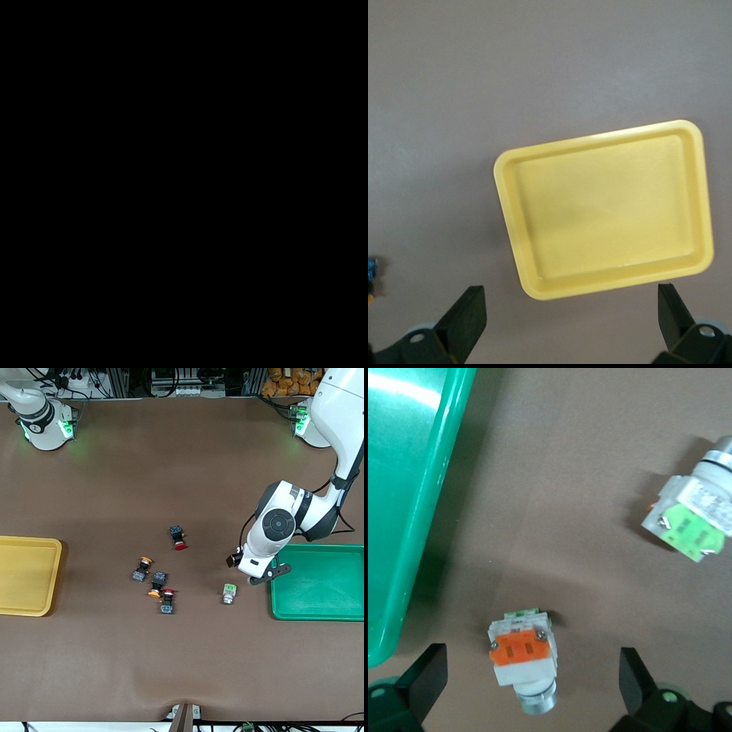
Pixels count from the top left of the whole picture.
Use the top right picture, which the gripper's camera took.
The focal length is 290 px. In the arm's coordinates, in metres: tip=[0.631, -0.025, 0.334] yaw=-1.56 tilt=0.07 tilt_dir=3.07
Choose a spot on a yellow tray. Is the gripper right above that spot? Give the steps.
Yellow tray: pixel (604, 209)
Going straight down, the gripper lands at: (583, 181)
Offset right in the image ≈ 0.034 m
Offset up in the image ≈ -0.048 m
Image right, in the arm's axes = (cos(yaw), sin(yaw)) = (cos(-1.56), sin(-1.56)) = (0.011, -1.000)
Image up, in the arm's axes = (-sin(yaw), cos(yaw)) = (1.000, 0.011)
Move = offset right × image right + offset up × image up = 0.034 × (0.011, -1.000) + (-0.048) × (1.000, 0.011) = (-0.048, -0.035) m
Goal = tip + move = (0.631, -0.025) + (-0.048, -0.035) = (0.583, -0.060) m
Length of the move = √((-0.048)² + (-0.035)²) = 0.059 m
Lined up (within 0.02 m)? 0.059 ≥ 0.02, so no
